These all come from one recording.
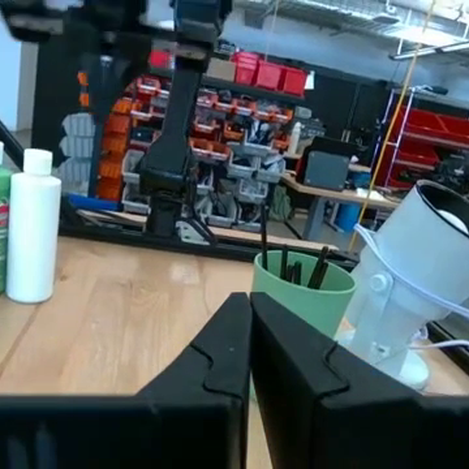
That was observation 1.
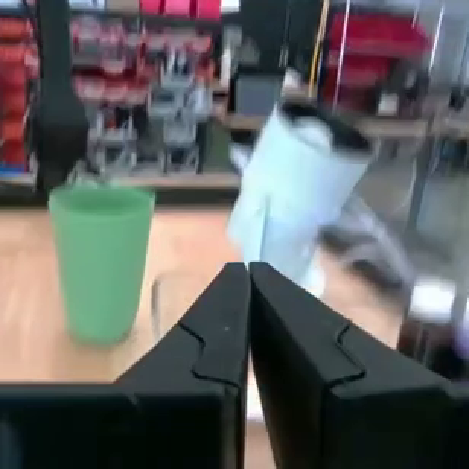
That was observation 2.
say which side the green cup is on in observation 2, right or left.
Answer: left
